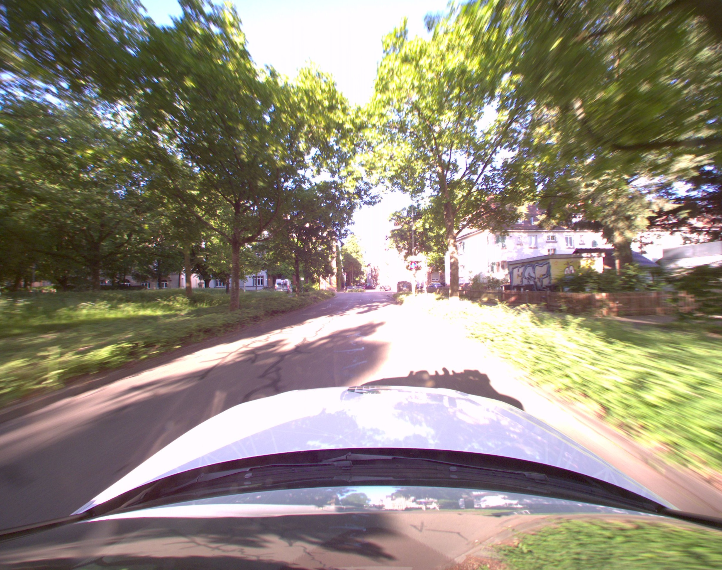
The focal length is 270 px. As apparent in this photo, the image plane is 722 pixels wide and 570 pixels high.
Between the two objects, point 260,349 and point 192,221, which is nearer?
point 260,349

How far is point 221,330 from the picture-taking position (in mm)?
8883

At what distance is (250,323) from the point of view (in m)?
10.9

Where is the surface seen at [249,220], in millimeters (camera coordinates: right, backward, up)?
(-4875, -11307, 2611)

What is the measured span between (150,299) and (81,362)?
50.6 ft

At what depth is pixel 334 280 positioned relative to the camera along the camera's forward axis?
2334 inches

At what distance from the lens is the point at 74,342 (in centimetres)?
545

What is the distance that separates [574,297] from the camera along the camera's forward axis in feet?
33.6

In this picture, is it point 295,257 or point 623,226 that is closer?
point 623,226

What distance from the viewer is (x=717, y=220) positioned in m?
15.5

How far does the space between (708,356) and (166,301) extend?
19705 mm

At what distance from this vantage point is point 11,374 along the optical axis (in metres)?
3.88

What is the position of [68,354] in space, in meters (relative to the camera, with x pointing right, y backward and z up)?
(-5.07, -4.60, -1.20)

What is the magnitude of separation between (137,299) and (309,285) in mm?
40580

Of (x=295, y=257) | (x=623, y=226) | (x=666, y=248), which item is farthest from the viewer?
(x=295, y=257)

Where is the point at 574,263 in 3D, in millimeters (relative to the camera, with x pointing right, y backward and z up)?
(12198, -15778, 1149)

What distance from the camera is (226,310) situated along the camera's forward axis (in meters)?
11.6

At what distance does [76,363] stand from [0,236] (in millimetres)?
25604

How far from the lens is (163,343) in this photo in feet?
20.8

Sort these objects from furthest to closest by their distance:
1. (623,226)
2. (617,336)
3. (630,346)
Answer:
(623,226)
(617,336)
(630,346)

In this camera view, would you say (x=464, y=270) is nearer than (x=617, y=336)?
No

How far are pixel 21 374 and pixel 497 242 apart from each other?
31.6 m

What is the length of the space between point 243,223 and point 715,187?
22.2 meters
